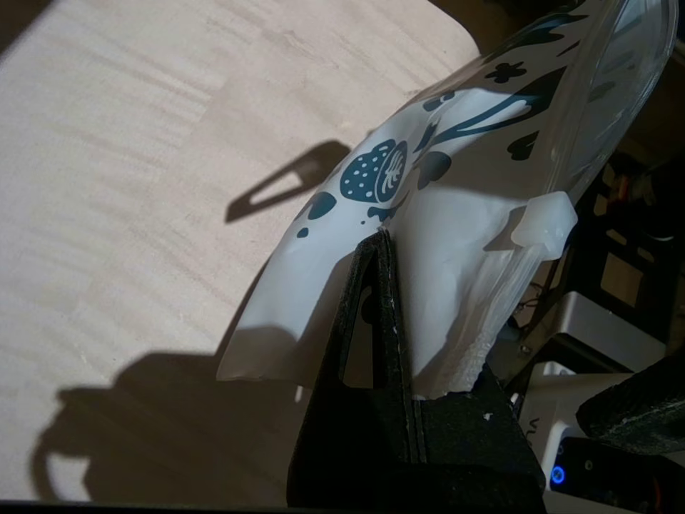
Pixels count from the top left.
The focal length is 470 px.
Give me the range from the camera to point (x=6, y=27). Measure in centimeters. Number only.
20.4
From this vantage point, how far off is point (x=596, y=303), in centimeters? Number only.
50.9
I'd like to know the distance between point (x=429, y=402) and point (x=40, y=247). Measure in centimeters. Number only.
17.6
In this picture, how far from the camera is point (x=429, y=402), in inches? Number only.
3.0
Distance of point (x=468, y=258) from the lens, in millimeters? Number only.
92
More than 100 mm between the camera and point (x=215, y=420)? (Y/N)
Y
